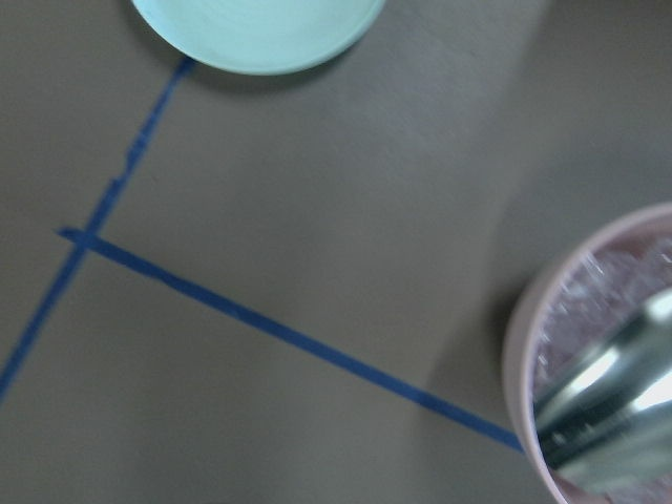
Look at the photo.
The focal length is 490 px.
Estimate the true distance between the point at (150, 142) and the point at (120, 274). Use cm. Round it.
Roughly 9cm.
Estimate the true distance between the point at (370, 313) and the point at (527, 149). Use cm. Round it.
Roughly 16cm.
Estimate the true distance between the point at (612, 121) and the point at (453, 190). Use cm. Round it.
Roughly 13cm.
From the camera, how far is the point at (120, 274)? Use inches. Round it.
13in or so.
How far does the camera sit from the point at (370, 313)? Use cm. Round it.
Around 34cm.
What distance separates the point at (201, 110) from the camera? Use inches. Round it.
Approximately 13in.
